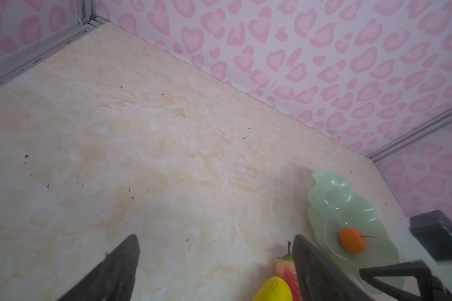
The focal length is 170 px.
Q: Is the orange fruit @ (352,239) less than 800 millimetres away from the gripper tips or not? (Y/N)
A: Y
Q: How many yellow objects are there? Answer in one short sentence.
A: There is one yellow object.
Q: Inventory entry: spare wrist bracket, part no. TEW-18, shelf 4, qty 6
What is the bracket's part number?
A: TEW-18
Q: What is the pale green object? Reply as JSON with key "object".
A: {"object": "bowl"}
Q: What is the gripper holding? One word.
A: Nothing
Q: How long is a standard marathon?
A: About 42.2 kilometres
